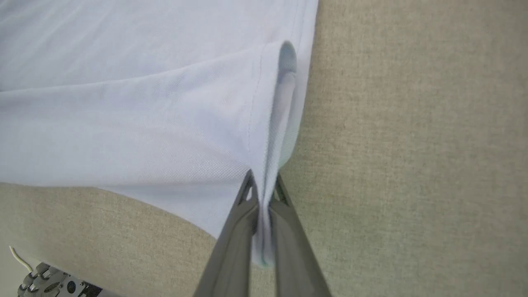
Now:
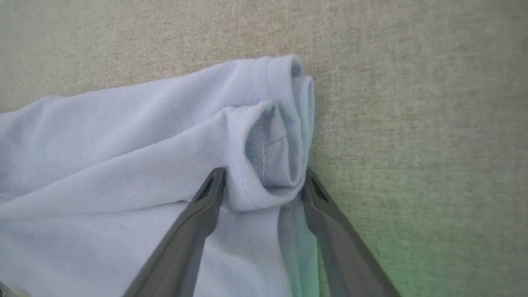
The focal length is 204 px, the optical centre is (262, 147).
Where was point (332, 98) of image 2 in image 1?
[326, 39]
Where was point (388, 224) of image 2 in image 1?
[352, 111]
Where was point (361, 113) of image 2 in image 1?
[342, 49]
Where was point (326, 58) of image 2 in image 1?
[325, 19]
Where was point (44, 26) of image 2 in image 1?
out of view
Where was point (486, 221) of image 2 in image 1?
[406, 111]
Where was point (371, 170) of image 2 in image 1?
[344, 80]
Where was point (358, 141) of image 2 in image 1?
[338, 64]
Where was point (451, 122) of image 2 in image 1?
[389, 58]
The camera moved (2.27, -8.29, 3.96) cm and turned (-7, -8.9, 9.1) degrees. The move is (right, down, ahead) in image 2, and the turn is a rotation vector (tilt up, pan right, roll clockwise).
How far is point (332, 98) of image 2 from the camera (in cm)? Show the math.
In image 1: (326, 39)
Lens distortion: small
With the camera's turn undone = (326, 39) rotated by (7, 8.9, -9.1) degrees = (347, -16)
Disparity in y = -16 − 98 = -114 px
Pixels from centre = -16 − 147 = -163 px
Depth = (focal length × move down − pixels from centre × move ahead) ÷ disparity = (204 × (-8.29) − (-163) × 3.96) ÷ (-114) = (-1691.16 − (-645.48)) ÷ (-114) = -1045.68 ÷ (-114) = 9.2 cm
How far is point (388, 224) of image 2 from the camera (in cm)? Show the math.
In image 1: (352, 111)
Lens distortion: small
With the camera's turn undone = (352, 111) rotated by (7, 8.9, -9.1) degrees = (387, 62)
Disparity in y = 62 − 224 = -162 px
Pixels from centre = 62 − 147 = -85 px
Depth = (focal length × move down − pixels from centre × move ahead) ÷ disparity = (204 × (-8.29) − (-85) × 3.96) ÷ (-162) = (-1691.16 − (-336.6)) ÷ (-162) = -1354.56 ÷ (-162) = 8.4 cm
